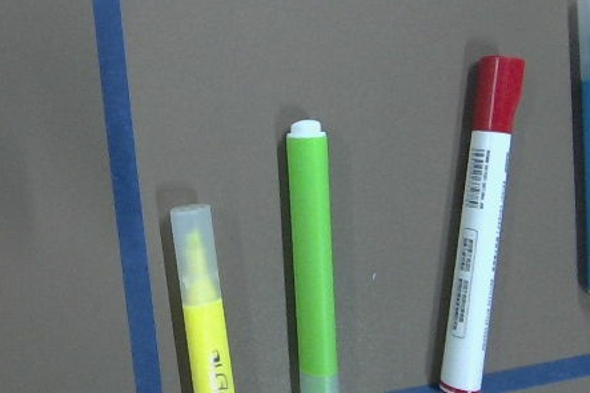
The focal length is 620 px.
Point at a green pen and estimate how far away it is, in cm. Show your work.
Location: (305, 140)
Opposite edges: (295, 283), (332, 281)
Apparent span = √((332 − 295)² + (283 − 281)²) = 37 px
Physical span ≈ 1.4 cm
Depth = focal length × physical span ÷ apparent span = 620 × 1.4 ÷ 37 = 23.5 cm
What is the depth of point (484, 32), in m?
0.261
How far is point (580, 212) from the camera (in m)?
0.272
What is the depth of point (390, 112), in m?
0.255
